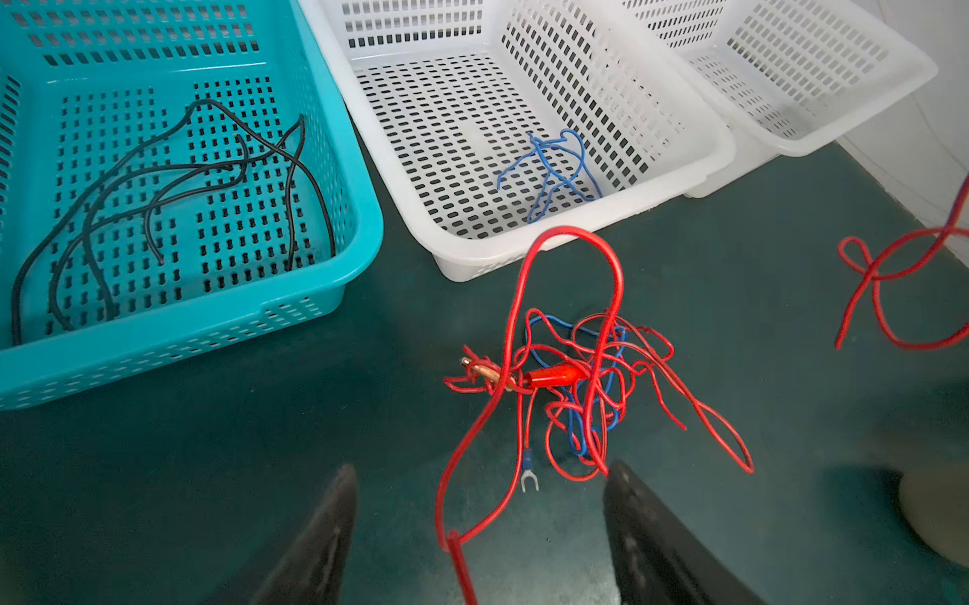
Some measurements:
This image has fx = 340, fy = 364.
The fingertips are 14.7 cm off the tabletop.
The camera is 25.2 cm above the tabletop.
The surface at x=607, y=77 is 7.2 cm above the tabletop.
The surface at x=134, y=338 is 10.5 cm above the tabletop.
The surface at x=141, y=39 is 3.1 cm above the tabletop.
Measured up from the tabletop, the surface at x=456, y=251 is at 10.9 cm.
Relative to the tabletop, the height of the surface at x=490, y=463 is 0.0 cm.
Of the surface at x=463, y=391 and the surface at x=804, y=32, the surface at x=804, y=32 is higher.
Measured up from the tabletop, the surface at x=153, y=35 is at 3.3 cm.
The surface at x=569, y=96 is 3.5 cm above the tabletop.
